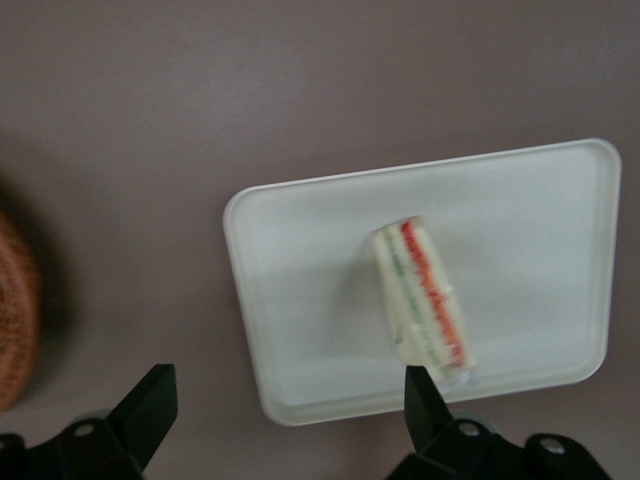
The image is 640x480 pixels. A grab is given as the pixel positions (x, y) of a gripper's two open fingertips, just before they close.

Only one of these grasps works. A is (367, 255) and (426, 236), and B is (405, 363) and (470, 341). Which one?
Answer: B

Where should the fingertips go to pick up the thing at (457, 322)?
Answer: [[387, 352], [481, 312]]

